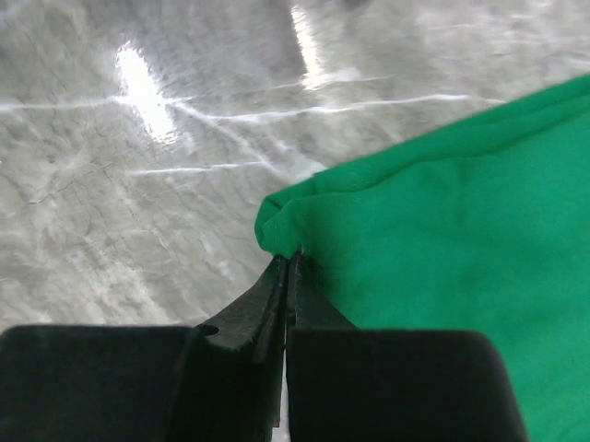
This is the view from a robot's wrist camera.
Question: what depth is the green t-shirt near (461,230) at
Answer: ~163 millimeters

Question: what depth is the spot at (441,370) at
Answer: ~31 millimeters

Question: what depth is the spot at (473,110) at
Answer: ~160 millimeters

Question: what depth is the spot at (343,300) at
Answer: ~168 millimeters

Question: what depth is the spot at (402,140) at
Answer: ~161 millimeters

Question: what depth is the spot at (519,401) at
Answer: ~178 millimeters

